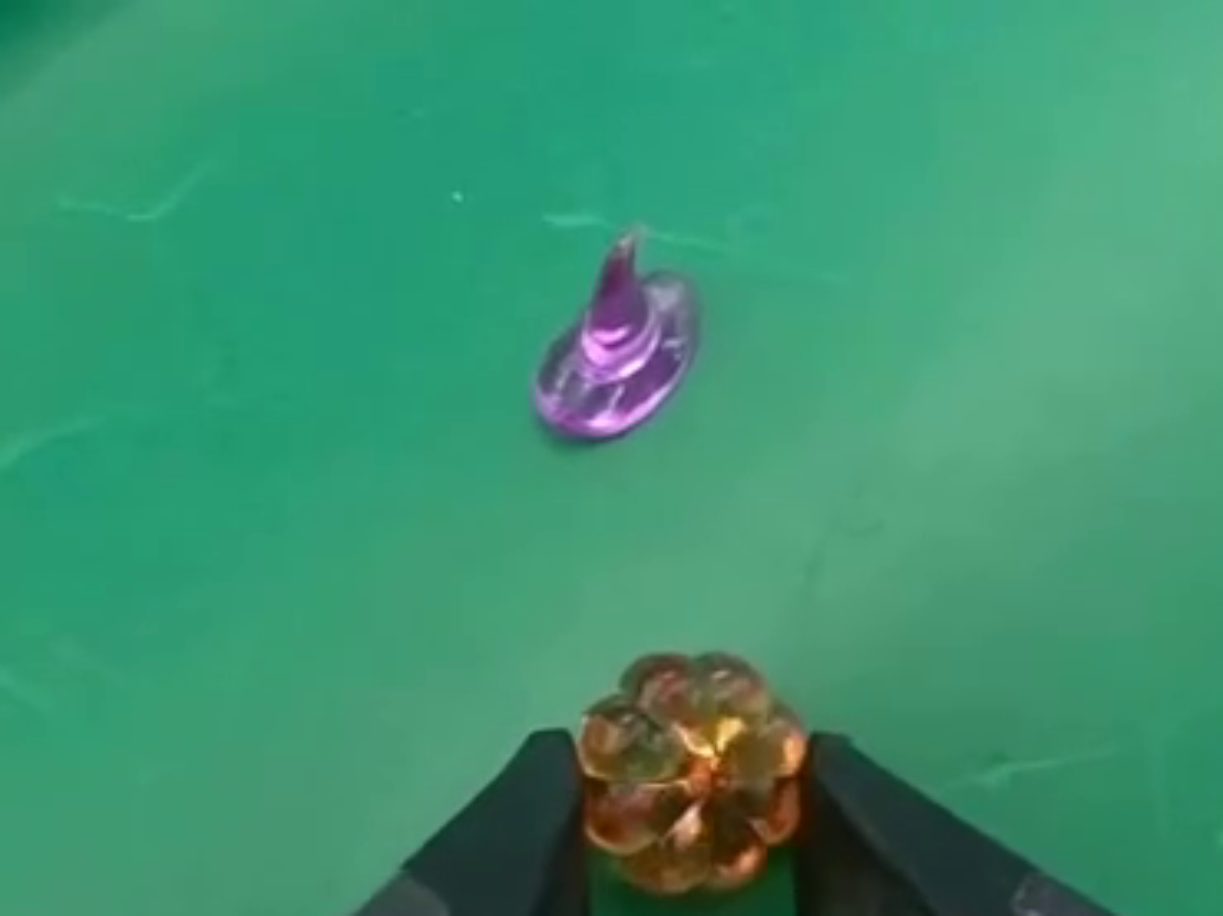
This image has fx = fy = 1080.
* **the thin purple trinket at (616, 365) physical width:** 1.3cm
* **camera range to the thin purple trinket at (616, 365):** 12.0cm
